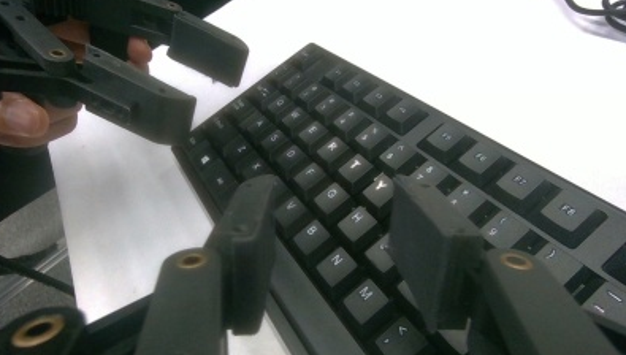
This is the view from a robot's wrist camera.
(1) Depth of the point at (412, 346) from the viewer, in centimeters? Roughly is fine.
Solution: 12 centimeters.
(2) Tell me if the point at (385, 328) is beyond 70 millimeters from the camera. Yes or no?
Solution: Yes.
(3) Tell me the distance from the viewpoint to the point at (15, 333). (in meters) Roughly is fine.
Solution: 0.05 meters.
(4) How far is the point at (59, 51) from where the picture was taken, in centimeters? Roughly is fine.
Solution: 10 centimeters.
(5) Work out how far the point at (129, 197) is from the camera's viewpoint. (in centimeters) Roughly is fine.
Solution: 24 centimeters.
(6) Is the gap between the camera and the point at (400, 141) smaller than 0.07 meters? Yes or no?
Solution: No.
